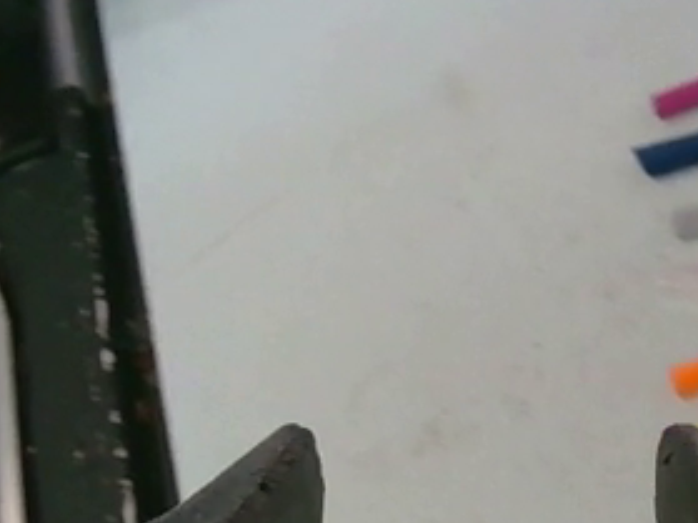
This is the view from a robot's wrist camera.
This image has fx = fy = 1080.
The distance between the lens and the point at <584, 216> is 0.454 m.
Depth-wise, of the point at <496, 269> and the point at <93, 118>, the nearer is the point at <496, 269>.
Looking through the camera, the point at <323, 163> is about 0.518 m away.
